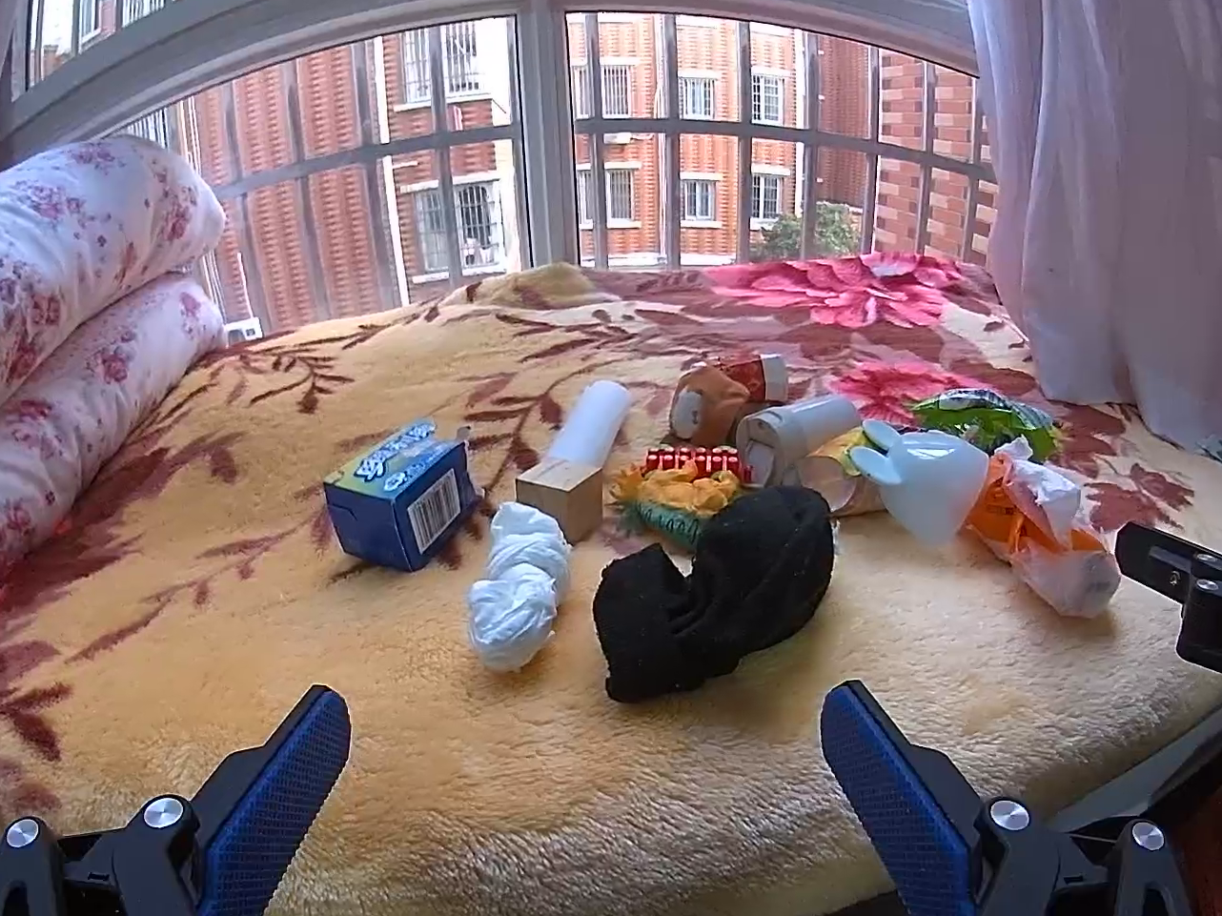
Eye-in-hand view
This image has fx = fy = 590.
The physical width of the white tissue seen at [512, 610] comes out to 3.1 cm.
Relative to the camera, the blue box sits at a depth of 26.5 cm.
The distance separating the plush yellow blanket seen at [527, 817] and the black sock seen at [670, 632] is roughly 7.7 cm.
